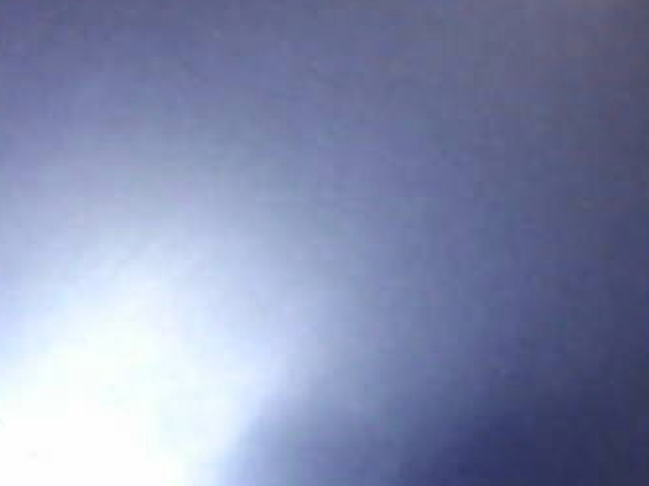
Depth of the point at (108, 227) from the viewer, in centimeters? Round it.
11
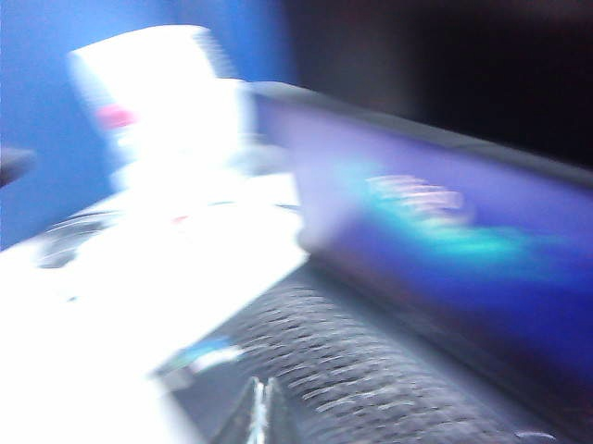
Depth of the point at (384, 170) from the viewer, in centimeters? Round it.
34
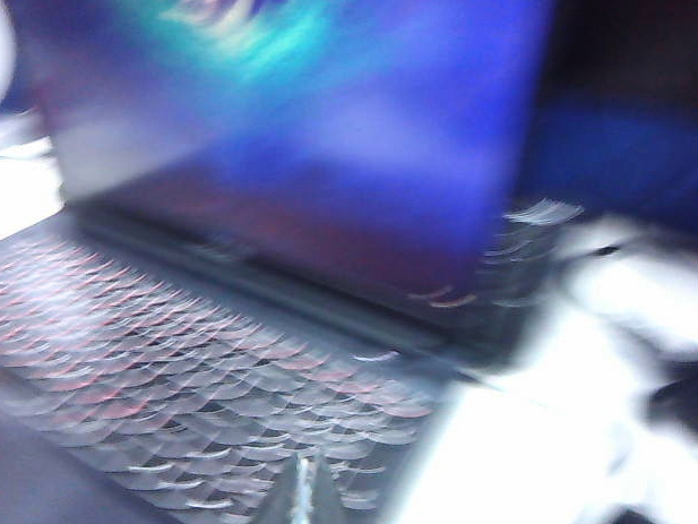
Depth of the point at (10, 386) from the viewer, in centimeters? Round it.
28
